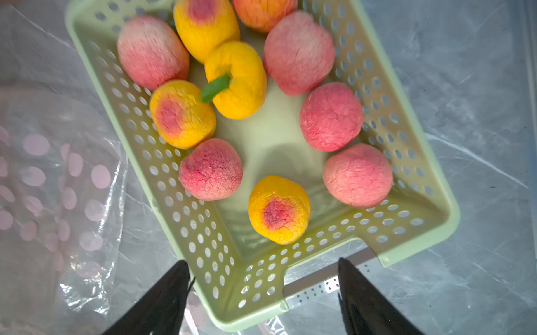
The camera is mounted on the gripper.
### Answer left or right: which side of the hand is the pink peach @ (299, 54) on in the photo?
right

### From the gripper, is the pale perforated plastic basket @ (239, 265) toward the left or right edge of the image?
left

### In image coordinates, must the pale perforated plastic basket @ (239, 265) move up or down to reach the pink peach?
up

